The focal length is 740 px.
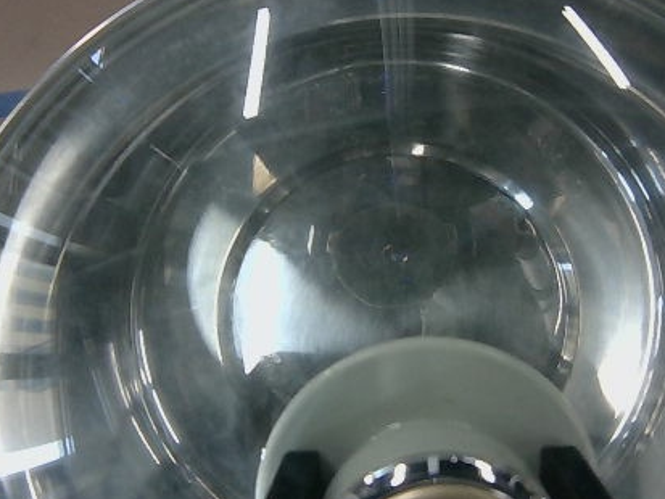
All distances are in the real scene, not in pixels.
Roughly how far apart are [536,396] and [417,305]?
0.390ft

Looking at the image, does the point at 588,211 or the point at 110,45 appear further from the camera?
the point at 588,211

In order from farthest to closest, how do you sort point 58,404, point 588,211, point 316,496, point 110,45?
point 588,211 → point 58,404 → point 110,45 → point 316,496

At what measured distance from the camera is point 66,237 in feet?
0.661

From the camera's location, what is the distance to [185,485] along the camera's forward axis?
0.257 m

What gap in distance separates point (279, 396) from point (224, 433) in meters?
0.022

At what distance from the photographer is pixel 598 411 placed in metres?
0.260

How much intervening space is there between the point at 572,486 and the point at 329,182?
0.141 metres

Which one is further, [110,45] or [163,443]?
[163,443]

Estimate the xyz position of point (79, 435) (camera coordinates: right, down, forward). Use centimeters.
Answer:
(-7.3, 5.3, 22.2)

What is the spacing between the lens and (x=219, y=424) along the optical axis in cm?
26.6

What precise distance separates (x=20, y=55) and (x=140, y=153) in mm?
138

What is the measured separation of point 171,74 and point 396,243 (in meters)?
0.107

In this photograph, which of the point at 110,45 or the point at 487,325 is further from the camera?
the point at 487,325

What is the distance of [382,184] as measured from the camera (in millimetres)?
254

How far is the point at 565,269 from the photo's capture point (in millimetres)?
259

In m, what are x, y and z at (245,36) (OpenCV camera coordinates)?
(-0.022, -0.053, 0.184)

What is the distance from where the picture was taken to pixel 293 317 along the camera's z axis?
266 mm

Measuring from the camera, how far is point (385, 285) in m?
0.267

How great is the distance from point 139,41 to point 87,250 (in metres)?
0.065

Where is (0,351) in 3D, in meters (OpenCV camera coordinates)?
(-0.084, 0.026, 0.196)

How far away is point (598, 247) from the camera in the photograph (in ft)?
0.815

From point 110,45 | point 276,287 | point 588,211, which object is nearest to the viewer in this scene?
point 110,45
